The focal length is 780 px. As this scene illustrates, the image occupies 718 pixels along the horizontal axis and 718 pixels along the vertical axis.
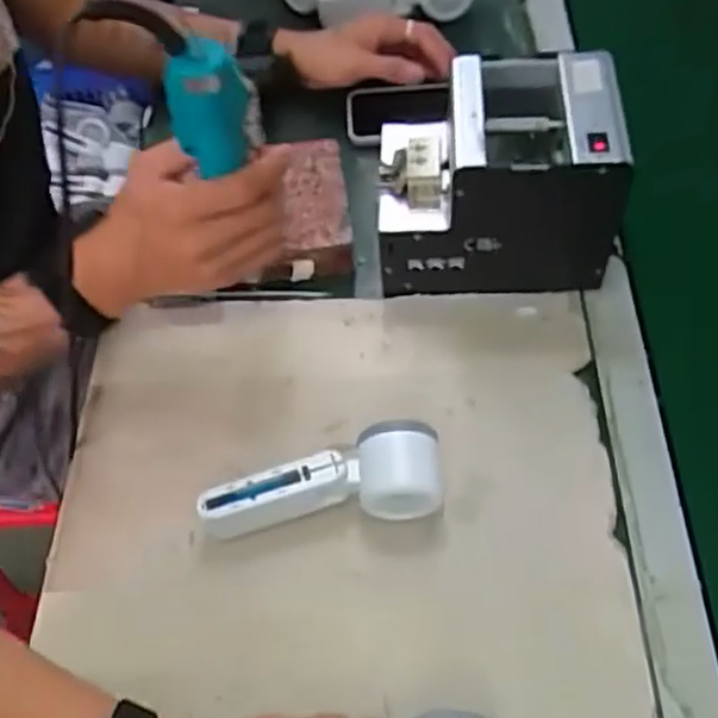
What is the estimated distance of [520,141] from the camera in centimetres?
60.2

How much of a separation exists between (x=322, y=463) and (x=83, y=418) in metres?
0.202

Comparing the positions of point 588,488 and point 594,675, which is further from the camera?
point 588,488

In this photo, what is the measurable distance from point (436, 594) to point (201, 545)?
6.52 inches

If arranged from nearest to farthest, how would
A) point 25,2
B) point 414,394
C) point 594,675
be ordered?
1. point 594,675
2. point 414,394
3. point 25,2

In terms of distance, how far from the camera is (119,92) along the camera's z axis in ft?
4.226

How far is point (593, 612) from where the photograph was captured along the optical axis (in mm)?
499

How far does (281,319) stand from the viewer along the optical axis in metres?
0.649

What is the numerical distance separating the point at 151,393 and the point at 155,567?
0.443ft

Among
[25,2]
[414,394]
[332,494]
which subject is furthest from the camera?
[25,2]

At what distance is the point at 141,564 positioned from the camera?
54.1cm

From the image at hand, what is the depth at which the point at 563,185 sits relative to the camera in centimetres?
53.6

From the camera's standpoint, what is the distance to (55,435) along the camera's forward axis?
73.1 centimetres

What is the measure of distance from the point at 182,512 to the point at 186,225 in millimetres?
202

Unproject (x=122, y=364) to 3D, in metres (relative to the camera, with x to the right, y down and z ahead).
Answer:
(-0.187, 0.005, 0.616)

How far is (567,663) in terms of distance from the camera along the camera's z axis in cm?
48.7

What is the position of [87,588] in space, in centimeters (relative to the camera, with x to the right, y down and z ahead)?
(-18.6, 15.7, 53.5)

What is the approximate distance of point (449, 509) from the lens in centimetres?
55.3

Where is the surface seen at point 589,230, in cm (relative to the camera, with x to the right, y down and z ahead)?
(16.9, -9.4, 56.9)

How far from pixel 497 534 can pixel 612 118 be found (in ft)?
0.993

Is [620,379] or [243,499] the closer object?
[243,499]

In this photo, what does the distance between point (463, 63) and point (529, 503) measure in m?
0.325
